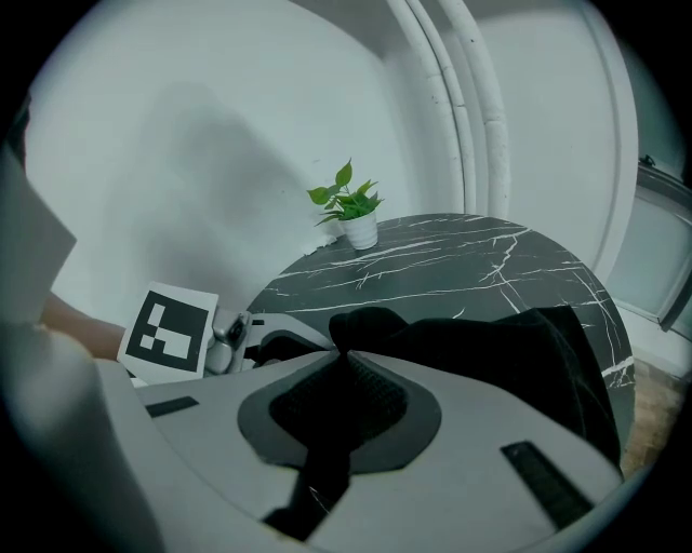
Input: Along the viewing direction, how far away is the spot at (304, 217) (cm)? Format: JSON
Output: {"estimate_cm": 54.3}
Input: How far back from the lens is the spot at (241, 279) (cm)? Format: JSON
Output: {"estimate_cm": 46.3}
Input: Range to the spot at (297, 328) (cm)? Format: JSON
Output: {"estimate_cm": 17.5}
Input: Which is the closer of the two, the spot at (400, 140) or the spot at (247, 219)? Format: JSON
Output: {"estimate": "spot at (247, 219)"}
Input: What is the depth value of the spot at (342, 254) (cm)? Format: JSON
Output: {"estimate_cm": 48.5}
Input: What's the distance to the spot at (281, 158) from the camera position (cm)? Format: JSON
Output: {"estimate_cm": 43.6}
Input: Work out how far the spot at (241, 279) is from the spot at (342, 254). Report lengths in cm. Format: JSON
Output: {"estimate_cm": 32.7}
